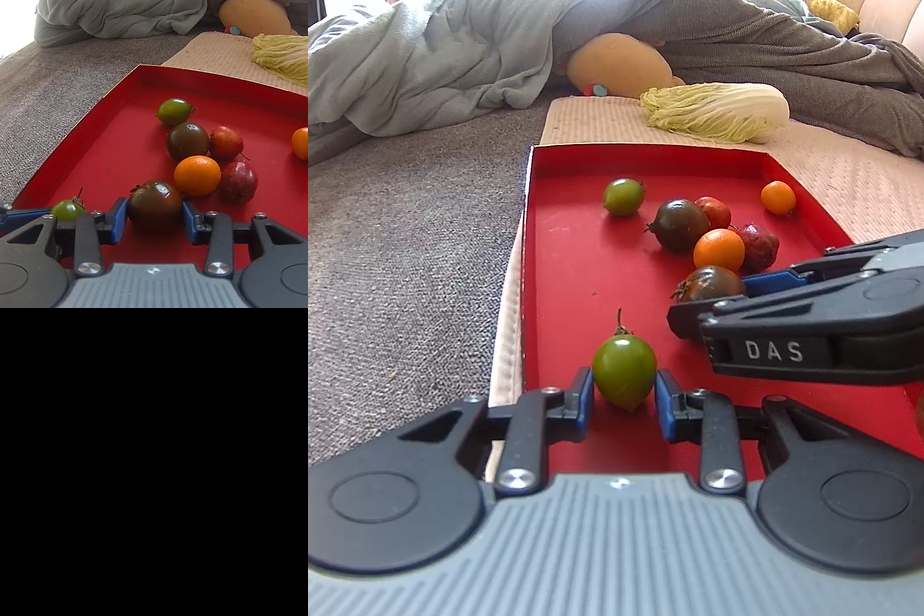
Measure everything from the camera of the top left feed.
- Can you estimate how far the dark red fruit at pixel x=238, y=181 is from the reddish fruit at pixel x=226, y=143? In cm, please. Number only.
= 4.2
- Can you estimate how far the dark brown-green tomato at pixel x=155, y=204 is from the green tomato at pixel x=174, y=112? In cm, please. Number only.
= 12.2
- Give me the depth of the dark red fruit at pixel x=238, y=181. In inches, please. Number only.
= 6.1
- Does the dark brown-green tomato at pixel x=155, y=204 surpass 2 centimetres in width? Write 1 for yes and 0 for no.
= 1
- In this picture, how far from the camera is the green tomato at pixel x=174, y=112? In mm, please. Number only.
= 223
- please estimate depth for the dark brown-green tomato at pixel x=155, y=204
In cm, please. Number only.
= 12.7
